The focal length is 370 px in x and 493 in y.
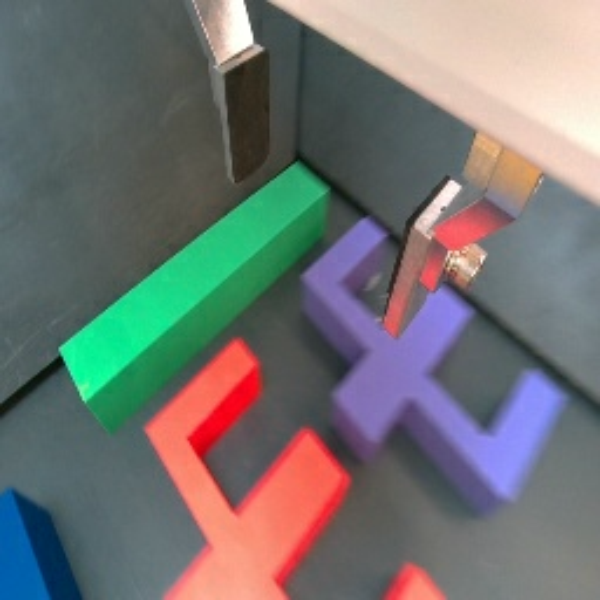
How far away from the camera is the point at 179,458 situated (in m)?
0.197

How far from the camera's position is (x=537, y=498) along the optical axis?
0.218 metres

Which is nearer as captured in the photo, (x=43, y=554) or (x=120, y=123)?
(x=43, y=554)

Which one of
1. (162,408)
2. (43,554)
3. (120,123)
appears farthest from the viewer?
(120,123)

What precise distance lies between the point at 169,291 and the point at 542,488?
25.0 cm

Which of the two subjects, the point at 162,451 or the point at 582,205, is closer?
the point at 162,451

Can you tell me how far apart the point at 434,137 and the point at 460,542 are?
220 millimetres

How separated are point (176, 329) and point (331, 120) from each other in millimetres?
205

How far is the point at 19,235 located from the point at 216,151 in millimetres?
148

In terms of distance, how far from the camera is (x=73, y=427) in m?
0.236

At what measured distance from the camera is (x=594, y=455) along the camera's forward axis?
0.230 meters

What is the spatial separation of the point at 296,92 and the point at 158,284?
0.193 metres

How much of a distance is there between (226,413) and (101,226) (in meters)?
0.138

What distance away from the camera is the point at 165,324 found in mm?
229

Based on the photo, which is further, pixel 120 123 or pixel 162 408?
pixel 120 123

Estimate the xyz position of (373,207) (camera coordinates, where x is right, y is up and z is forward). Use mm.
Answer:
(70, 62, 317)

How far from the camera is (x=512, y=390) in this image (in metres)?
0.250

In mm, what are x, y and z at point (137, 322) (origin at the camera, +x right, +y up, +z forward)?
(-98, -9, 229)

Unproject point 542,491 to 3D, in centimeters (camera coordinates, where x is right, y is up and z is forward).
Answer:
(15.1, -8.6, 22.0)

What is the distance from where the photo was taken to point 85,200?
255 millimetres

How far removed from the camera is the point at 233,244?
0.854 ft

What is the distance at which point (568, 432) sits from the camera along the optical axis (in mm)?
237

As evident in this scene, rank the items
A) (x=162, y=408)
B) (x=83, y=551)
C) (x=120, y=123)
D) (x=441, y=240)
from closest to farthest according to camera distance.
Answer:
(x=441, y=240), (x=83, y=551), (x=162, y=408), (x=120, y=123)
